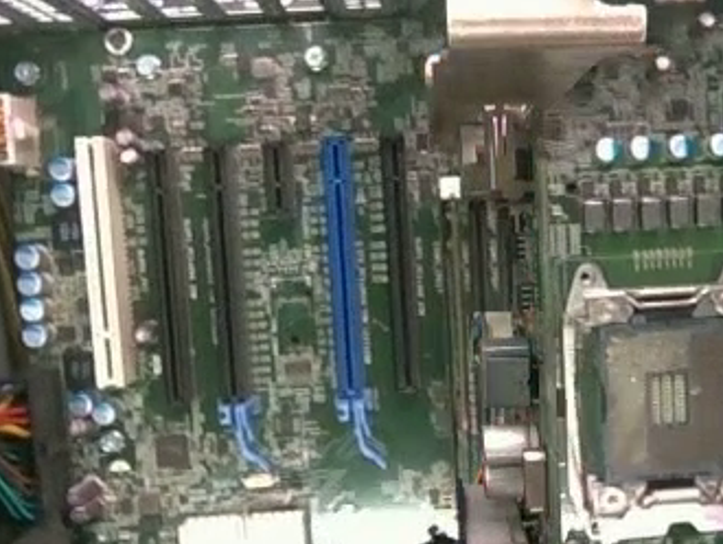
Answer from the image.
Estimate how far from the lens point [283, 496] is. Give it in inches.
12.5 inches.

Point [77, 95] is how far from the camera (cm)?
31.7 centimetres.

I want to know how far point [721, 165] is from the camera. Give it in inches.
11.9 inches.

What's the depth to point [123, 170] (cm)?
31.7 centimetres.

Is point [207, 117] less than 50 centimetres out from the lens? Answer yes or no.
Yes.

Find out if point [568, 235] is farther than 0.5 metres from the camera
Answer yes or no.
No.

